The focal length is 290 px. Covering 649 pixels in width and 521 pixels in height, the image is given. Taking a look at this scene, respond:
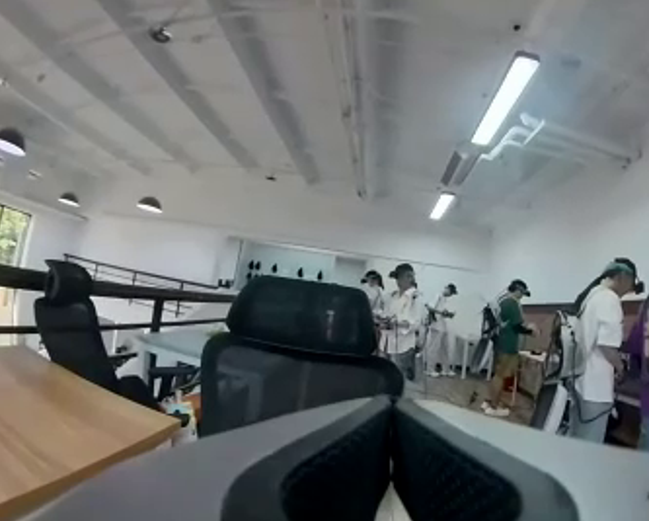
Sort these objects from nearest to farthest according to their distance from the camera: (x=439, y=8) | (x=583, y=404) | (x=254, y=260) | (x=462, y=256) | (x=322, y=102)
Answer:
1. (x=583, y=404)
2. (x=439, y=8)
3. (x=322, y=102)
4. (x=462, y=256)
5. (x=254, y=260)

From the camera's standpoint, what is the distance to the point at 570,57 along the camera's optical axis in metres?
1.35

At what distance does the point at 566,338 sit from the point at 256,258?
5.90 meters

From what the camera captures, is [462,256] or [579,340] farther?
[462,256]

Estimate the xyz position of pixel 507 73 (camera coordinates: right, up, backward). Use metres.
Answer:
(1.282, 1.399, -1.661)

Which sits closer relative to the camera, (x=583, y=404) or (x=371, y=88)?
(x=583, y=404)

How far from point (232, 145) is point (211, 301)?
14.073 feet

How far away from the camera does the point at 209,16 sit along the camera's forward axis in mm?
2083

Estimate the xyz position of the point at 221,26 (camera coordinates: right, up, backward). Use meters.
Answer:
(-1.162, 2.366, -2.569)

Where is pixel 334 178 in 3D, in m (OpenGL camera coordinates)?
(0.181, 1.756, -6.218)

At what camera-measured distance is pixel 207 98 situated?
14.623ft

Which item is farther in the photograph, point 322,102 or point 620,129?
point 322,102

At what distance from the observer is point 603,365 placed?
4.115 ft

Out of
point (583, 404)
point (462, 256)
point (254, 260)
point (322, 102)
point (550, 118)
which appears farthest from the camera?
point (254, 260)

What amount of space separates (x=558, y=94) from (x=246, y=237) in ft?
19.26

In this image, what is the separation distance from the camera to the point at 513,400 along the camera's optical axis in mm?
3274

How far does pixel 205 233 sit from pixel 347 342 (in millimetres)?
6438

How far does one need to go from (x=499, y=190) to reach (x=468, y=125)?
1471mm

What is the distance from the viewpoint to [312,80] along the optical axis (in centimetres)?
344.6

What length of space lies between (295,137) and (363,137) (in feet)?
5.04

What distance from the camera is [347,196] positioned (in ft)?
20.17

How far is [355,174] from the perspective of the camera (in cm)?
521.7

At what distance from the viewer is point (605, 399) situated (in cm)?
120.7
